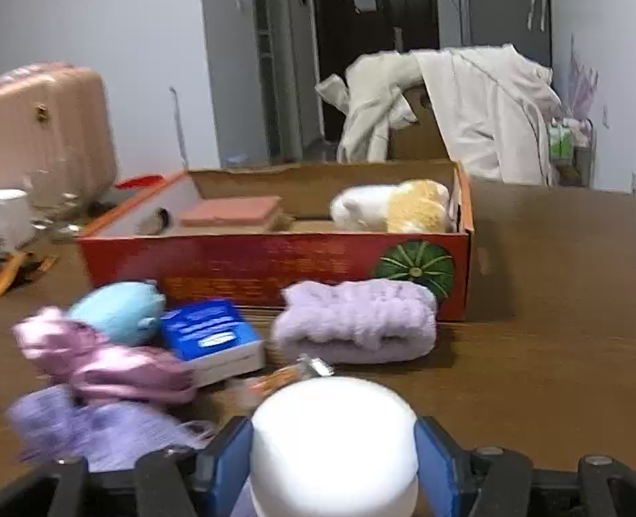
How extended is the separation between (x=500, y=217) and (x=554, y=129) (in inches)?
59.20

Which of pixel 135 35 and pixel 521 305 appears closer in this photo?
pixel 521 305

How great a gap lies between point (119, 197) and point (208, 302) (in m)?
0.551

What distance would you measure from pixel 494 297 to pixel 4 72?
3.908 metres

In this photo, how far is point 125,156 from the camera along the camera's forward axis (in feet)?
10.201

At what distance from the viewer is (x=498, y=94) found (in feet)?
3.544

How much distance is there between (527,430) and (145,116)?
3.131m

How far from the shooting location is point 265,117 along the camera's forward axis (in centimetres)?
371.8

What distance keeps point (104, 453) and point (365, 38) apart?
4813 millimetres

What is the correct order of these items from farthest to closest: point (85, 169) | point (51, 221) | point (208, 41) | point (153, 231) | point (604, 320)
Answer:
1. point (208, 41)
2. point (85, 169)
3. point (51, 221)
4. point (153, 231)
5. point (604, 320)

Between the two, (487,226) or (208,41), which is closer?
(487,226)

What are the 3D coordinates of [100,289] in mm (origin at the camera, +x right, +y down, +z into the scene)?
(-182, 23, 394)

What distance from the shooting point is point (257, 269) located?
37.5 centimetres

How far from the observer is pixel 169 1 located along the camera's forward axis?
2.620 m

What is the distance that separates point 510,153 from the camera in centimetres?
108.1

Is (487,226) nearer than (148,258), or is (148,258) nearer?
(148,258)

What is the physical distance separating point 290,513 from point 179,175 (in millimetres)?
509

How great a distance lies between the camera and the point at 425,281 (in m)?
0.349

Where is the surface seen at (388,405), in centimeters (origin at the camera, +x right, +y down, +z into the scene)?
(2.0, 4.3, 14.1)

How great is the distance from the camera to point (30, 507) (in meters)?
0.069

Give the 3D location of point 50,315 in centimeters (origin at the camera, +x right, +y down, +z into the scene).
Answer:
(-17.5, 3.3, 29.5)

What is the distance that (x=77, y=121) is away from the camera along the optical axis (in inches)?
27.22

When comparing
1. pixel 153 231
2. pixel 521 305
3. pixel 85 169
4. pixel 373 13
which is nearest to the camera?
pixel 521 305
